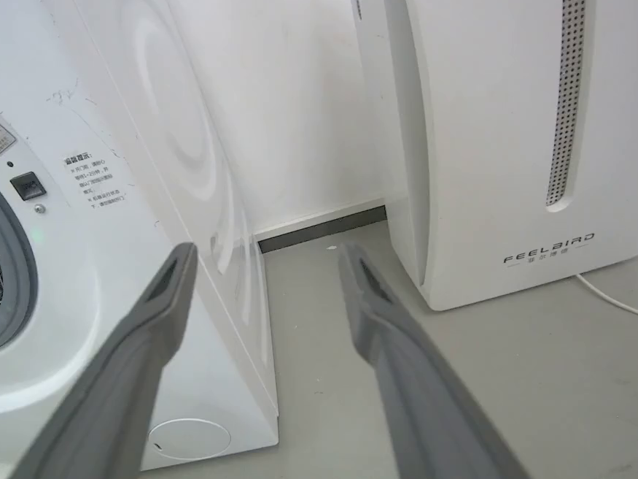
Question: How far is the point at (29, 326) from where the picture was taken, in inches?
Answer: It's 14.0 inches away.

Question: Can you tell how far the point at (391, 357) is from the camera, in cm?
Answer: 8.1 centimetres.

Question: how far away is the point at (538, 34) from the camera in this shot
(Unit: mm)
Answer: Its depth is about 422 millimetres.

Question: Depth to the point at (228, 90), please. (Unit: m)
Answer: About 0.735 metres from the camera.

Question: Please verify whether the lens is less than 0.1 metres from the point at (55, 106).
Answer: no

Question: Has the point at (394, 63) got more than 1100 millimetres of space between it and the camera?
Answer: no

